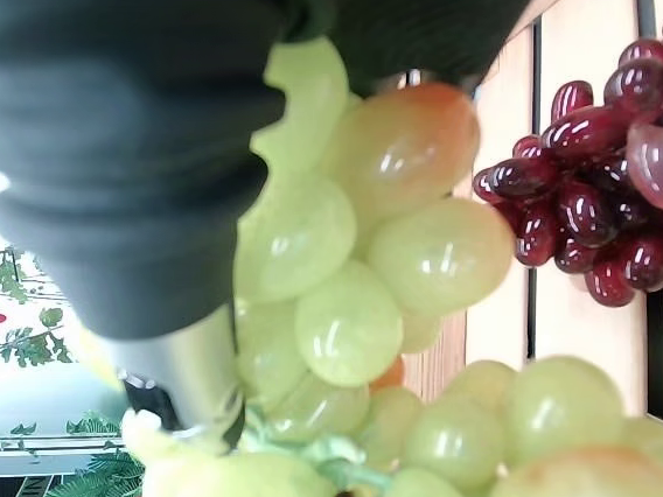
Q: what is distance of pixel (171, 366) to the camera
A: 3 inches
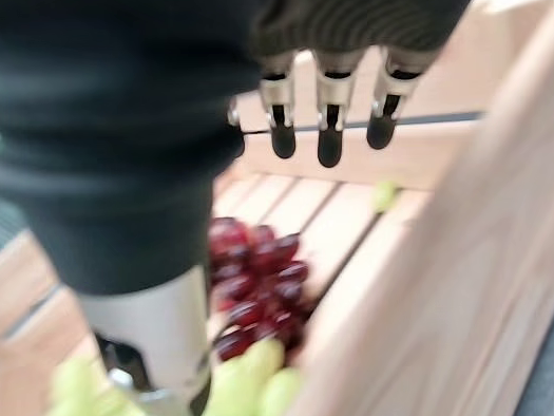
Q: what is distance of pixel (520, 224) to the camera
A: 5 inches
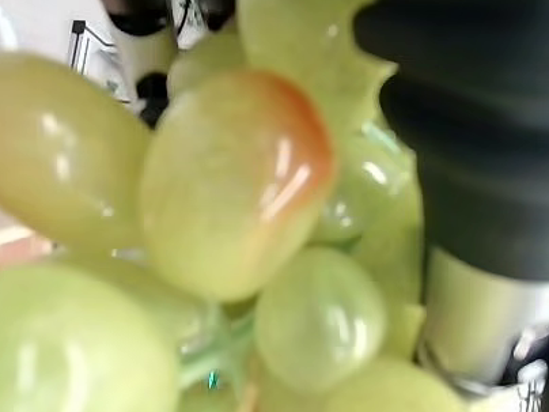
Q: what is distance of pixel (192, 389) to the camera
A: 3 inches
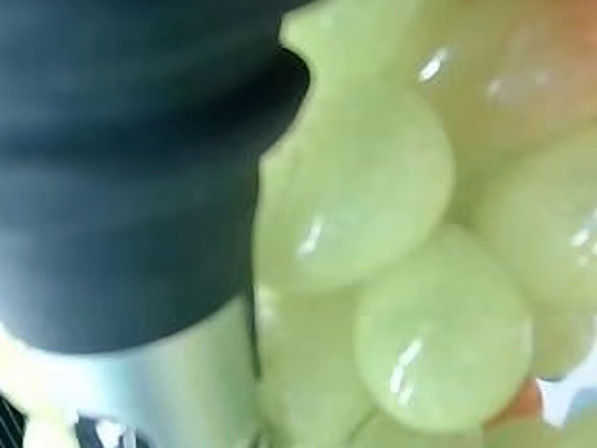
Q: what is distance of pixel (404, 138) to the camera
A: 4 inches
